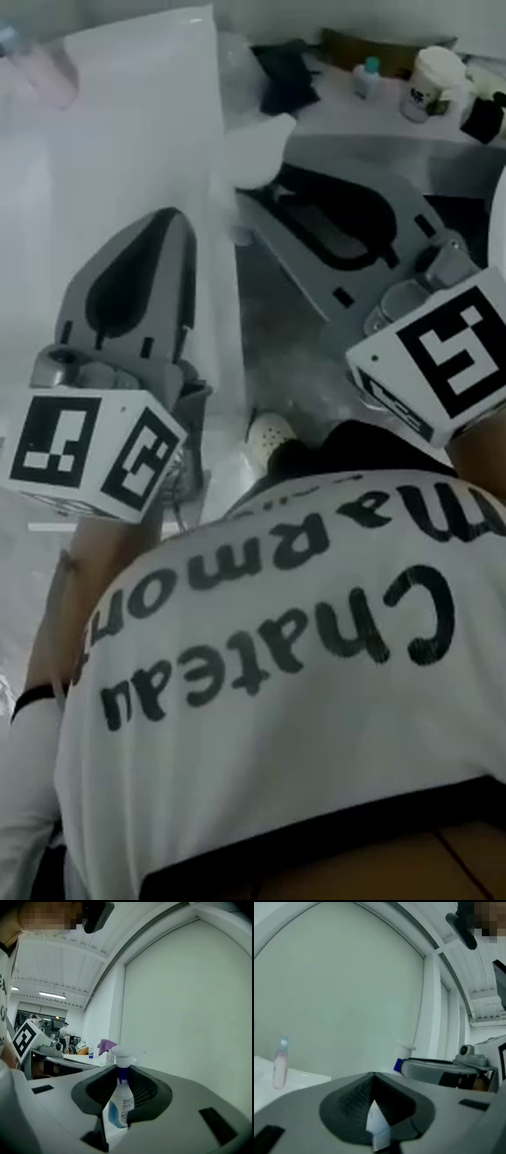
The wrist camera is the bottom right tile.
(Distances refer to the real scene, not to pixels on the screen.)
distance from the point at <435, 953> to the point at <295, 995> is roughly seventy-six inches
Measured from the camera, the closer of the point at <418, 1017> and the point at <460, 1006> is the point at <418, 1017>.
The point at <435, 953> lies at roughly forty-eight inches from the camera.
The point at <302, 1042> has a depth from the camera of eighteen inches.
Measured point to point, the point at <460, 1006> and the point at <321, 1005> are one hundred twenty-three inches apart.
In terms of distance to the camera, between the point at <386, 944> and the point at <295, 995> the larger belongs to the point at <386, 944>.
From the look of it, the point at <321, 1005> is twenty inches from the camera.
